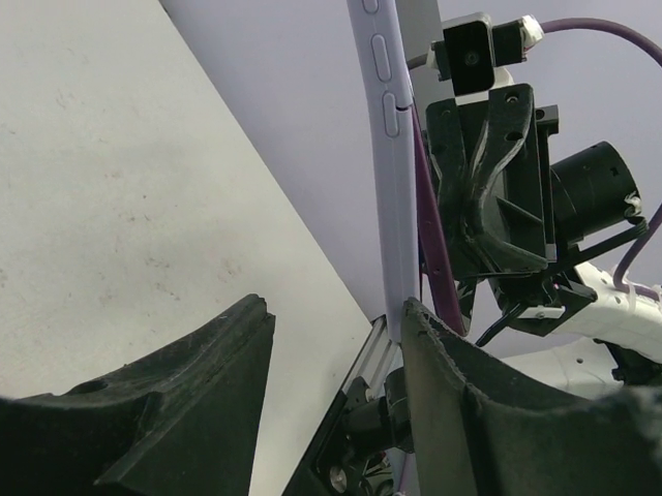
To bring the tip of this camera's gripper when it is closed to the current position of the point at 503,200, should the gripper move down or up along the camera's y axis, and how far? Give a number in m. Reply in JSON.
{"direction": "up", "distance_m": 0.040}

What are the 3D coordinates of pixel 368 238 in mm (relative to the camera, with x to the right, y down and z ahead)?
(70, -18, 821)

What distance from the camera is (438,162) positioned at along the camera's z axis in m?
0.22

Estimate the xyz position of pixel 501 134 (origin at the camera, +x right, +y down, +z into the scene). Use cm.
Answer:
(8.4, -5.6, 21.7)

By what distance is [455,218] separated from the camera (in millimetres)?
176

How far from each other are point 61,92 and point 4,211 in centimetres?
18.0

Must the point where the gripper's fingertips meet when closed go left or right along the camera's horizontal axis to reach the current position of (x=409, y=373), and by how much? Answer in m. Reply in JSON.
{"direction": "right", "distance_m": 0.021}

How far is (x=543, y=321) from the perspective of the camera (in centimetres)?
34.5

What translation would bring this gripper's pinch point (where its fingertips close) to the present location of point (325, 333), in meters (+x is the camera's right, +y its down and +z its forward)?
(-0.009, 0.109, 0.519)

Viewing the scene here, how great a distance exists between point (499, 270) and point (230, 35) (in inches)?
29.98

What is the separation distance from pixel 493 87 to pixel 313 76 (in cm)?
55.9

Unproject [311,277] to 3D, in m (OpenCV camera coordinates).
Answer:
(-0.030, 0.047, 0.722)

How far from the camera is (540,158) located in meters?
0.24

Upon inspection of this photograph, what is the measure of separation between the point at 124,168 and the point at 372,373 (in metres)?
0.46

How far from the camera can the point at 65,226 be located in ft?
1.32

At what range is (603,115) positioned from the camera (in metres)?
0.69

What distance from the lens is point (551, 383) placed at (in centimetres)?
48.9

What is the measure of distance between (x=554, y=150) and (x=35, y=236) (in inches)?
28.56

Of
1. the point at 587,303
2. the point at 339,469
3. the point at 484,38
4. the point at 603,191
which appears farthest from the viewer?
the point at 339,469

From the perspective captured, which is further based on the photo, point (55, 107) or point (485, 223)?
point (55, 107)

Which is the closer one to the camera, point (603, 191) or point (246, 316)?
point (246, 316)

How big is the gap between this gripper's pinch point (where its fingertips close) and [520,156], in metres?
0.14

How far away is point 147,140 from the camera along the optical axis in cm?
56.0

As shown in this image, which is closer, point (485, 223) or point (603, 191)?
point (485, 223)

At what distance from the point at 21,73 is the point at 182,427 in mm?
511

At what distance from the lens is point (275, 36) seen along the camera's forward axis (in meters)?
0.78

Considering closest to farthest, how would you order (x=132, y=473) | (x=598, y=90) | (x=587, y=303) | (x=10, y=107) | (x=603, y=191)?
(x=132, y=473) → (x=603, y=191) → (x=587, y=303) → (x=10, y=107) → (x=598, y=90)
